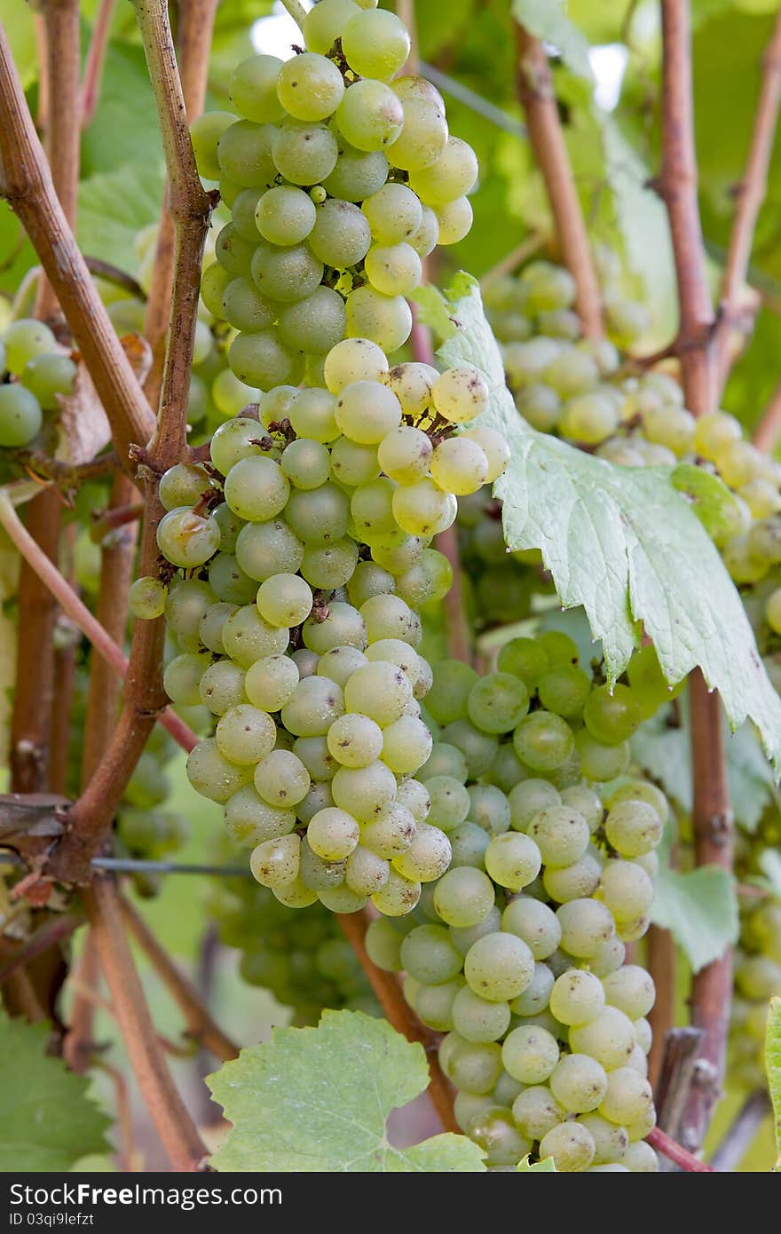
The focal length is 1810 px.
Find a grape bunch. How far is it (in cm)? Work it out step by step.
Location: (322, 616)
Endpoints: (297, 902), (347, 339)
Span in the image = sqrt((347 - 297)**2 + (902 - 339)**2) = 565 px
Real span ~ 13.6 cm
Depth = focal length * real span / span in the image = 1810 * 13.6 / 565 = 43.6 cm
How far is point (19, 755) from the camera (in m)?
0.59
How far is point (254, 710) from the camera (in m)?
0.43
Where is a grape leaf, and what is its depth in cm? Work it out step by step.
Location: (329, 1102)
Endpoints: (211, 1090), (480, 1149)
Span in the image = sqrt((480 - 211)**2 + (1149 - 1090)**2) = 275 px
Real span ~ 7.4 cm
Depth = focal length * real span / span in the image = 1810 * 7.4 / 275 = 48.7 cm
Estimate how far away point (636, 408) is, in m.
0.68
